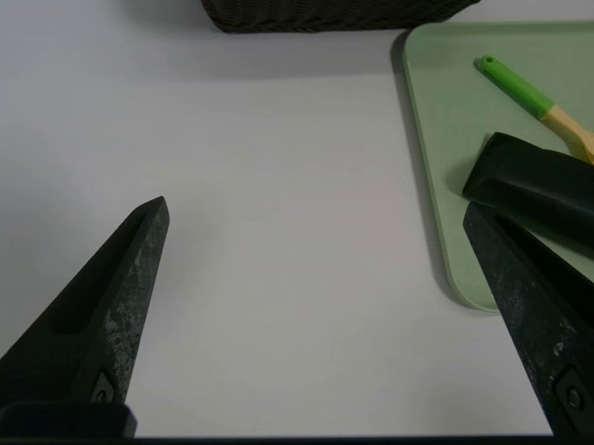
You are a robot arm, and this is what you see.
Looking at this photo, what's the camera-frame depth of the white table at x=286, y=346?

29.5 cm

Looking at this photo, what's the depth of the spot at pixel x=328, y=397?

28.8 cm

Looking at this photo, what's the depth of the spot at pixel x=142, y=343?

28.3 cm

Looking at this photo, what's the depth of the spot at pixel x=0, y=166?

30.5 cm

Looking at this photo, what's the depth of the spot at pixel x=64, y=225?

29.8 cm

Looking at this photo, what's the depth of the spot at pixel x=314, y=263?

31.4 cm

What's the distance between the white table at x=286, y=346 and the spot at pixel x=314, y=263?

6.6 cm

